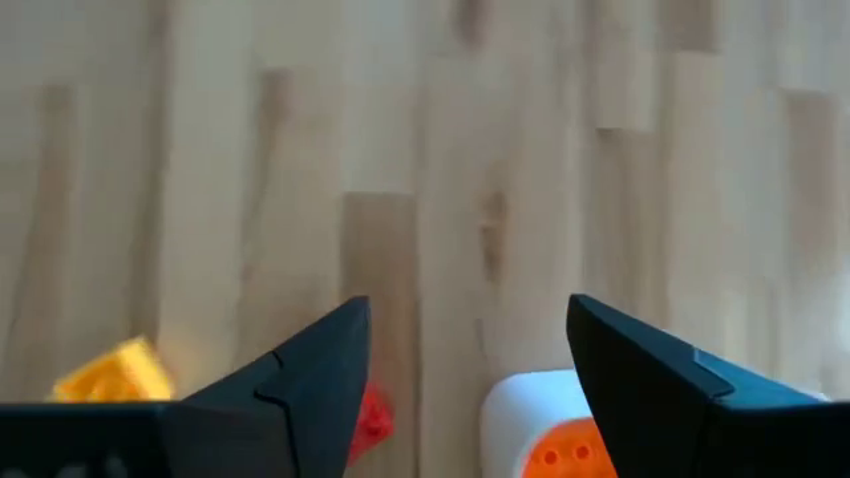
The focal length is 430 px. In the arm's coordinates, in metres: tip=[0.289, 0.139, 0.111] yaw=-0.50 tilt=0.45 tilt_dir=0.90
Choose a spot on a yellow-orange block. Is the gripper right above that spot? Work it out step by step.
Yellow-orange block: pixel (122, 377)
Going straight down, the gripper lands at: (434, 295)
Error right in the picture ≈ -0.141 m
Error up in the picture ≈ -0.035 m
Picture right, in the arm's axes = (cos(yaw), sin(yaw)) = (cos(-0.50), sin(-0.50)) = (0.878, -0.479)
Picture up, in the arm's axes = (-sin(yaw), cos(yaw)) = (0.479, 0.878)
Move = error right · picture right + error up · picture up = -0.141 · (0.878, -0.479) + (-0.035) · (0.479, 0.878) = (-0.141, 0.037) m
Target = tip + move = (0.289, 0.139) + (-0.141, 0.037) = (0.148, 0.176) m
Distance to move = √((-0.141)² + 0.037²) = 0.146 m
Lined up (within 0.02 m)? 0.146 ≥ 0.02, so no
